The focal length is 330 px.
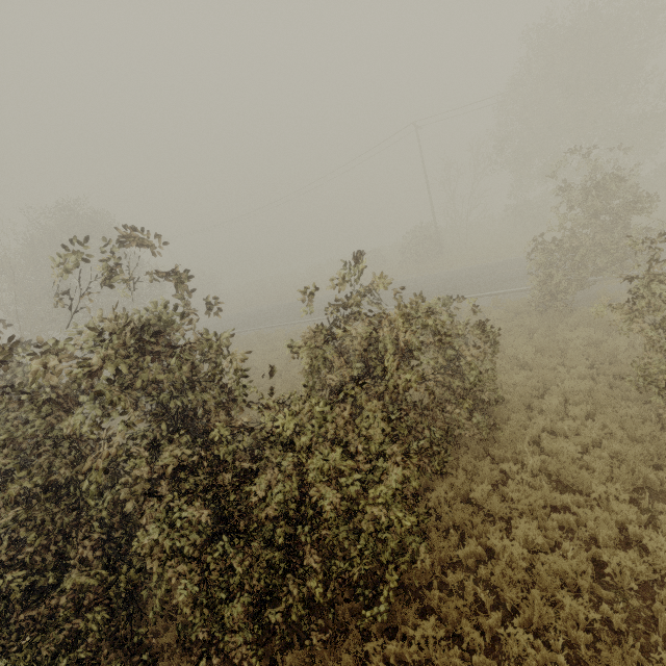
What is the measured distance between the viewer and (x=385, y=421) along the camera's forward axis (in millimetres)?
4719

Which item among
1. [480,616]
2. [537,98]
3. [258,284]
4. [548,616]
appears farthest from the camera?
[258,284]

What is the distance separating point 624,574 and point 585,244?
1224 cm

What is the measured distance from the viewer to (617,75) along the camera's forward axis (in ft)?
68.5

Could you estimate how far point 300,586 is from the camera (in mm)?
5340

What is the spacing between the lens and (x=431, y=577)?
6500 millimetres

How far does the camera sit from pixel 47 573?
215 inches

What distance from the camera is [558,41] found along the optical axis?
2153 centimetres

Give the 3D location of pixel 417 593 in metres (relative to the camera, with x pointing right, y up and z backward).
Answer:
(1.61, -4.94, -6.30)

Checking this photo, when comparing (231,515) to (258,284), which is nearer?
(231,515)

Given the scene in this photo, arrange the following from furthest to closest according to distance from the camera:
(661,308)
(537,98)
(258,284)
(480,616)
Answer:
(258,284) → (537,98) → (661,308) → (480,616)

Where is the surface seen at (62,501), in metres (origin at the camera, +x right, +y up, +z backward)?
(-5.00, -3.11, -6.16)

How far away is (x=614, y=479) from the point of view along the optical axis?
22.2ft

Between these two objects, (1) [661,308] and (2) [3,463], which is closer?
(2) [3,463]

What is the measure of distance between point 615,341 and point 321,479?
439 inches

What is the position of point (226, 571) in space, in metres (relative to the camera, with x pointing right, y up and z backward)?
(-1.82, -4.06, -5.67)

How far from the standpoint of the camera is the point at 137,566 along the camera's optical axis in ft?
20.4

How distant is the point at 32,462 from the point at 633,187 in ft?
64.9

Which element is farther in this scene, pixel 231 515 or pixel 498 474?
pixel 498 474

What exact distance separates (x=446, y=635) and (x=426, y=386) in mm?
4117

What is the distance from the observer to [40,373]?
4.57m

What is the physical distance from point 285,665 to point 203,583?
2.36 meters
